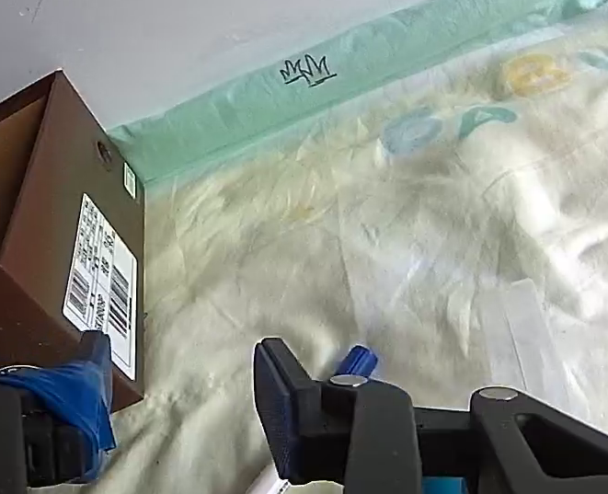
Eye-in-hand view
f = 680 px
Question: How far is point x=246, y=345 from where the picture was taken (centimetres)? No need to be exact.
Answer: That's 35 cm.

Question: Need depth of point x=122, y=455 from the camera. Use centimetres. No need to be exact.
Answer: Approximately 33 cm.

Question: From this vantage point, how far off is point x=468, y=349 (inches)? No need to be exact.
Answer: Roughly 12 in from the viewpoint.

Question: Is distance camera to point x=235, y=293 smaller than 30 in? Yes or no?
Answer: Yes

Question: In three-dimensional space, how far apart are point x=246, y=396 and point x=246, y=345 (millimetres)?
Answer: I'd say 31 mm.

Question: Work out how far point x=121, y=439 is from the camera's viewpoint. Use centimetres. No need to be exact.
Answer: Its depth is about 34 cm.

